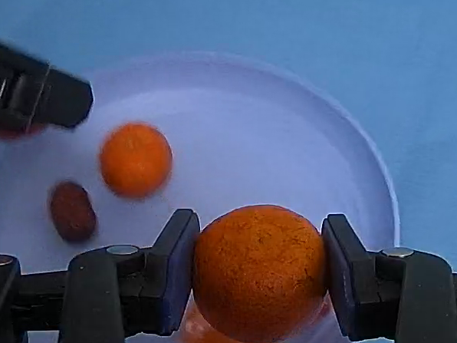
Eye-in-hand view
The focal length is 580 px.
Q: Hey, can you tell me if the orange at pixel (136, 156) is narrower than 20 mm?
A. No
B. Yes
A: A
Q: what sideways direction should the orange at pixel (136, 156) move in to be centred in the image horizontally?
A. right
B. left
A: A
